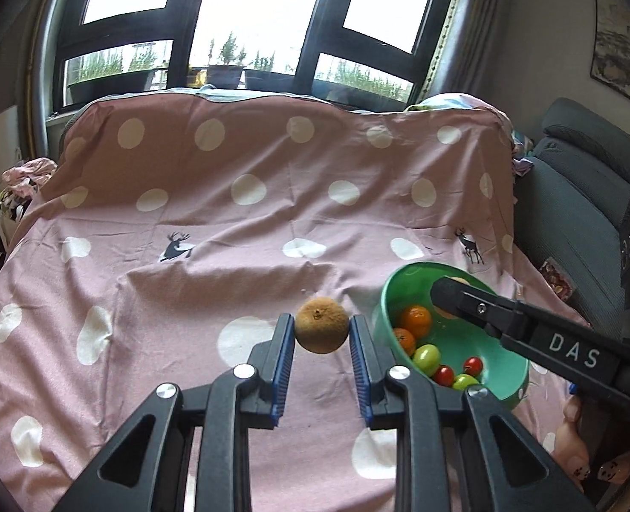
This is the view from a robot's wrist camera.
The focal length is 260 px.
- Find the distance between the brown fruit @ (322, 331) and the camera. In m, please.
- Roughly 0.117 meters
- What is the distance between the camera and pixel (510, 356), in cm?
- Roughly 24.7 centimeters
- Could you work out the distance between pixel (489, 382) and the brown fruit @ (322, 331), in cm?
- Roughly 28.3 centimeters
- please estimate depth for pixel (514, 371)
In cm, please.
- Roughly 21.8 centimeters
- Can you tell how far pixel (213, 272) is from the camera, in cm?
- Roughly 30.2 centimeters
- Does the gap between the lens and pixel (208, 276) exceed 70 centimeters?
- Nope
